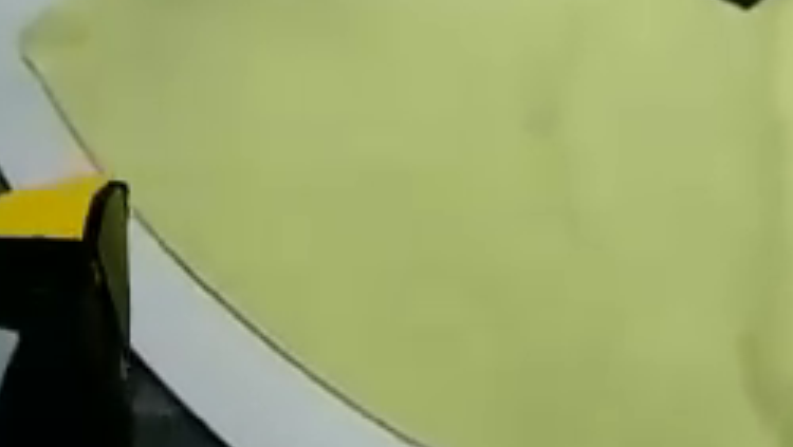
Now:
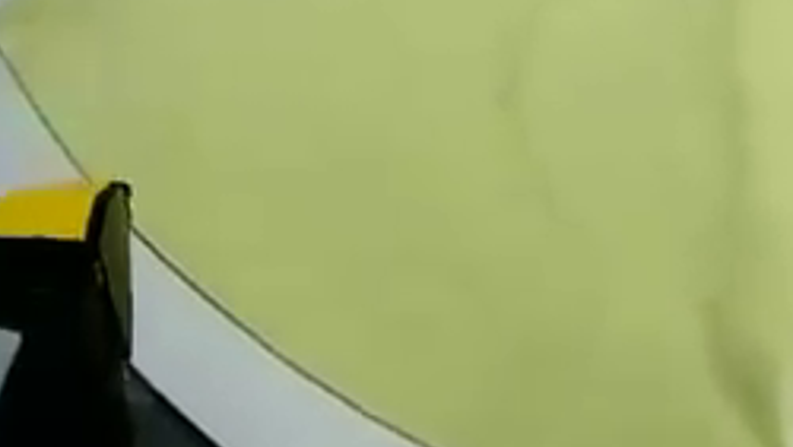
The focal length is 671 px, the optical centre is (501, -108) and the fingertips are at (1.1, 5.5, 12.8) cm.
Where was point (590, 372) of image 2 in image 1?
[624, 398]
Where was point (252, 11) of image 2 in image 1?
[291, 32]
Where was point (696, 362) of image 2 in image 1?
[732, 392]
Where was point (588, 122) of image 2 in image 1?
[627, 151]
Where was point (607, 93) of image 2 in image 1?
[646, 123]
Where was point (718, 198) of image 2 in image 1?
[755, 230]
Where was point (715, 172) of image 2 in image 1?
[752, 205]
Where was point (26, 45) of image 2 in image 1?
[60, 61]
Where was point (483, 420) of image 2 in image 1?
[513, 441]
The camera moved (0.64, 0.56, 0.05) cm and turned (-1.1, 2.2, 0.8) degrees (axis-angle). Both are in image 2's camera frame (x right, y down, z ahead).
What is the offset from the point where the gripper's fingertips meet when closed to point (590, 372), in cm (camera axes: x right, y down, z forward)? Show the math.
In image 1: (624, 398)
Lens distortion: too large to triangulate
Depth by eye ≈ 14.5 cm
Right of the camera ≈ 2.4 cm
Down from the camera ≈ 12.9 cm
From the fingertips = (right, down, depth) − fingertips = (2.4, 12.9, 14.5) − (1.1, 5.5, 12.8) = (1.3, 7.4, 1.7) cm
Is that point where the fingertips would close? no
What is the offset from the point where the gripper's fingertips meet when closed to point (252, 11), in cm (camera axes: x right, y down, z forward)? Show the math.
In image 1: (291, 32)
Lens distortion: too large to triangulate
Depth by eye ≈ 26.0 cm
Right of the camera ≈ -10.3 cm
Down from the camera ≈ 4.9 cm
From the fingertips = (right, down, depth) − fingertips = (-10.3, 4.9, 26.0) − (1.1, 5.5, 12.8) = (-11.4, -0.6, 13.2) cm
Is that point where the fingertips would close? no
